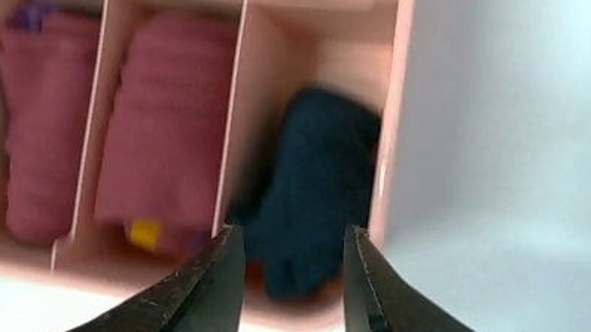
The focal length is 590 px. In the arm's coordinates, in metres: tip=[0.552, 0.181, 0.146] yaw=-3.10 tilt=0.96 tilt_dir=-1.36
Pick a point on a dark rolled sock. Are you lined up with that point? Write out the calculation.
Dark rolled sock: pixel (323, 174)
Spot straight below the gripper: (340, 234)
Error right in the picture: about -0.008 m
Error up in the picture: about 0.022 m
Picture right, in the arm's axes = (cos(yaw), sin(yaw)) = (cos(-3.10), sin(-3.10)) = (-0.999, -0.042)
Picture up, in the arm's axes = (-sin(yaw), cos(yaw)) = (0.042, -0.999)
Move = error right * picture right + error up * picture up = -0.008 * (-0.999, -0.042) + 0.022 * (0.042, -0.999) = (0.009, -0.022) m
Goal = tip + move = (0.552, 0.181) + (0.009, -0.022) = (0.561, 0.159) m
Length of the move = sqrt(0.009^2 + (-0.022)^2) = 0.024 m
Lined up (within 0.02 m)? 0.024 >= 0.02, so no
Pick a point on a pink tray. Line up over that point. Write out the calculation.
Pink tray: pixel (405, 40)
Spot straight below the gripper: (340, 234)
Error right in the picture: about 0.026 m
Error up in the picture: about 0.063 m
Picture right, in the arm's axes = (cos(yaw), sin(yaw)) = (cos(-3.10), sin(-3.10)) = (-0.999, -0.042)
Picture up, in the arm's axes = (-sin(yaw), cos(yaw)) = (0.042, -0.999)
Move = error right * picture right + error up * picture up = 0.026 * (-0.999, -0.042) + 0.063 * (0.042, -0.999) = (-0.023, -0.064) m
Goal = tip + move = (0.552, 0.181) + (-0.023, -0.064) = (0.529, 0.117) m
Length of the move = sqrt((-0.023)^2 + (-0.064)^2) = 0.068 m
Lined up to begin with (within 0.02 m)? 0.068 >= 0.02, so no
